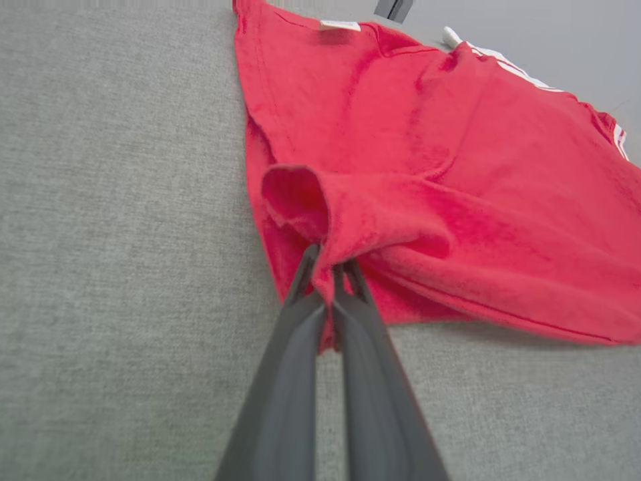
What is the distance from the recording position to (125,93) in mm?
164

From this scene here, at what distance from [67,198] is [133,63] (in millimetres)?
90

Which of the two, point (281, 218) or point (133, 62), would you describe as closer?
point (281, 218)

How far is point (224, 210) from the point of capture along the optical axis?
0.149 m

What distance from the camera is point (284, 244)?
0.456ft

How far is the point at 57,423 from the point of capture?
0.341 ft

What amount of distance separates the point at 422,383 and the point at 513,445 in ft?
0.175

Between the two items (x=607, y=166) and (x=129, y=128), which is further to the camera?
(x=607, y=166)

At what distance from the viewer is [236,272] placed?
13.8cm

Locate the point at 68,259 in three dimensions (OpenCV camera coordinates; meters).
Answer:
(-0.093, 0.007, 0.123)

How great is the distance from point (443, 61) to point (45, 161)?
276 mm

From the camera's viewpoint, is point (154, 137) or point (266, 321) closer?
point (266, 321)

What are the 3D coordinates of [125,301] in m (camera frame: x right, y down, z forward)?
(-0.072, 0.022, 0.122)

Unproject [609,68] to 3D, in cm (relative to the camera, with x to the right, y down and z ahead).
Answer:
(65.6, -39.1, 67.1)

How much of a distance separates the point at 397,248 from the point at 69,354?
125 mm

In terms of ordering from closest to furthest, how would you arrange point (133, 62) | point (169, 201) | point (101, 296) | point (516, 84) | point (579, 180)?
point (101, 296)
point (169, 201)
point (133, 62)
point (579, 180)
point (516, 84)

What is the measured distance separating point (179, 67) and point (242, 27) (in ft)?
0.187

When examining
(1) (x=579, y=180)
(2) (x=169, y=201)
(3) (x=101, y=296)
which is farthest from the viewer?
(1) (x=579, y=180)

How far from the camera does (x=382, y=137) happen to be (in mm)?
200

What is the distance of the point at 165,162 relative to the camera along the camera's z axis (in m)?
0.151

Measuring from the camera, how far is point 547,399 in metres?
0.159

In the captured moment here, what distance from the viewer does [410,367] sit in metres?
0.144

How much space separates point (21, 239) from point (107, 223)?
2.8 cm
